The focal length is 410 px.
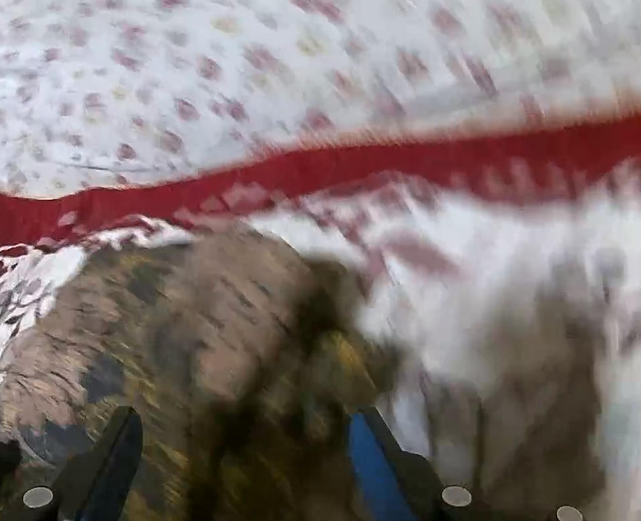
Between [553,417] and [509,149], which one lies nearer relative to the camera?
[553,417]

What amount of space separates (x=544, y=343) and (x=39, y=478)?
0.930 ft

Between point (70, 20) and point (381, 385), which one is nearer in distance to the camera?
point (381, 385)

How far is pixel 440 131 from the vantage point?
0.378m

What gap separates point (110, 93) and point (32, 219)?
0.248 m

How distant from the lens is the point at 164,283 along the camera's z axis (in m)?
0.218

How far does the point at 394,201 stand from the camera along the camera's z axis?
0.303 m

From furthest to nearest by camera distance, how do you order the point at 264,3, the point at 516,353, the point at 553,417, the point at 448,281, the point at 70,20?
the point at 70,20, the point at 264,3, the point at 448,281, the point at 516,353, the point at 553,417

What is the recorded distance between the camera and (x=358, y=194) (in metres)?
0.326

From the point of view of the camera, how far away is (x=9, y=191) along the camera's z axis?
55.9 centimetres

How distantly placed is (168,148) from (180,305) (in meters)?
0.333

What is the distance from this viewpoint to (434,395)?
7.53 inches

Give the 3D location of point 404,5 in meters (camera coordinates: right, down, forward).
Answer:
(0.094, -0.251, 0.345)

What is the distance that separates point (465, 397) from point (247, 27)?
0.404 m

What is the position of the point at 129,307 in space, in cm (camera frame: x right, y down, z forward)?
(-10.8, 2.6, 21.5)

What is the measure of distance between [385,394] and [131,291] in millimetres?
156

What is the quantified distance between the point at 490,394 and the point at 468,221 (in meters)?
0.131

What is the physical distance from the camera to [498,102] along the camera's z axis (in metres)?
0.353

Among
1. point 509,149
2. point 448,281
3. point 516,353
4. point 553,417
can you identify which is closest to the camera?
point 553,417

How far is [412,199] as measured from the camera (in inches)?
11.88

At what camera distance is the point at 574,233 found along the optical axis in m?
0.246

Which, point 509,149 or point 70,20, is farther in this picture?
point 70,20

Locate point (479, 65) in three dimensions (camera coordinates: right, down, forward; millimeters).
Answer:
(159, -187, 343)
